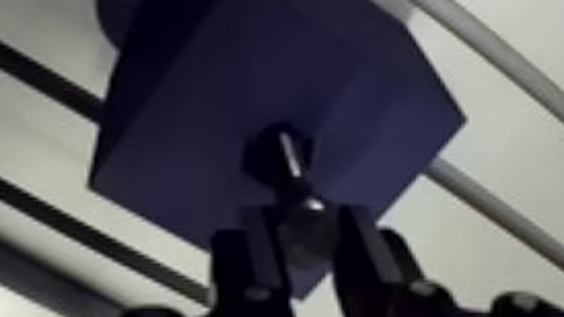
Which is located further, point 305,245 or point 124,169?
point 124,169

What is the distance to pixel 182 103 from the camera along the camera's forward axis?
200mm

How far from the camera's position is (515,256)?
32.9 cm

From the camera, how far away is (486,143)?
29.9 centimetres

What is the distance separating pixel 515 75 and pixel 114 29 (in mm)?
151

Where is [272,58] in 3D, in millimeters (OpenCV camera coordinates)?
(-2, -25, 196)

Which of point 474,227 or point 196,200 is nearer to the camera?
point 196,200

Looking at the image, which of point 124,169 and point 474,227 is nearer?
point 124,169

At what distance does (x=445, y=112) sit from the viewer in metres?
0.211

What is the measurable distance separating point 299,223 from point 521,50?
5.68 inches

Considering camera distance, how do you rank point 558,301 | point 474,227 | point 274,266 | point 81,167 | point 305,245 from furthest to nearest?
point 558,301, point 474,227, point 81,167, point 305,245, point 274,266

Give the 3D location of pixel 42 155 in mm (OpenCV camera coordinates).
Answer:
(-88, -1, 282)

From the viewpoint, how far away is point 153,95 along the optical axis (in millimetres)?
198

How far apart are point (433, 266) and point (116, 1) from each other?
17.1 centimetres

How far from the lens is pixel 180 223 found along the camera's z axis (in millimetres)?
217

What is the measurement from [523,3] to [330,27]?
109 millimetres

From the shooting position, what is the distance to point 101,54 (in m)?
0.265

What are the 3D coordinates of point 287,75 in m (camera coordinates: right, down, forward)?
(0.001, -0.021, 0.199)

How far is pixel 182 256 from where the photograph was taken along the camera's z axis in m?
0.311

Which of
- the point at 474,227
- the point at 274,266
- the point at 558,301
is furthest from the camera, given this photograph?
the point at 558,301

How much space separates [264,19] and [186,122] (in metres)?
0.034

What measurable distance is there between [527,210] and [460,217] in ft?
0.100

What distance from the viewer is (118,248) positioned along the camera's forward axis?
1.029ft
